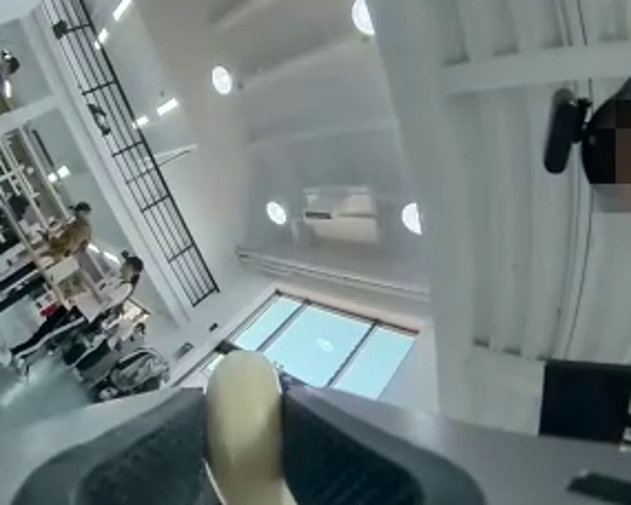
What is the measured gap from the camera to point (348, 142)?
5659 mm

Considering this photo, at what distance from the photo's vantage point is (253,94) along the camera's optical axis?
5995 millimetres

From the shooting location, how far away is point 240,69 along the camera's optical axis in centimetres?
582.3

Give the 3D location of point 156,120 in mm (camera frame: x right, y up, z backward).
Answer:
(-2925, 2486, -5434)

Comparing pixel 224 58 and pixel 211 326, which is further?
pixel 211 326

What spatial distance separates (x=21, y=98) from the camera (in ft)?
13.345

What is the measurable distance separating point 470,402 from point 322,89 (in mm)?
4943

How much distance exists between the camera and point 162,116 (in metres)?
5.466

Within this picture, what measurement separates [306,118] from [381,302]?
11.893ft

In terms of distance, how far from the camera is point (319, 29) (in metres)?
4.768

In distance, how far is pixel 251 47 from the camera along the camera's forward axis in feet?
17.846

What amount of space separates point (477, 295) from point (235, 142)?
18.287ft

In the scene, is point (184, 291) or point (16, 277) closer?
point (16, 277)

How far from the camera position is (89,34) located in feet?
14.693

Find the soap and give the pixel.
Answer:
(246, 439)

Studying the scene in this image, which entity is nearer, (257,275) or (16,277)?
(16,277)

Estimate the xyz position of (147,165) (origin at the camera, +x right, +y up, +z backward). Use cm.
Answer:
(-306.7, 161.5, -545.4)

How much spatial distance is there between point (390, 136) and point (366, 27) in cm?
169.6
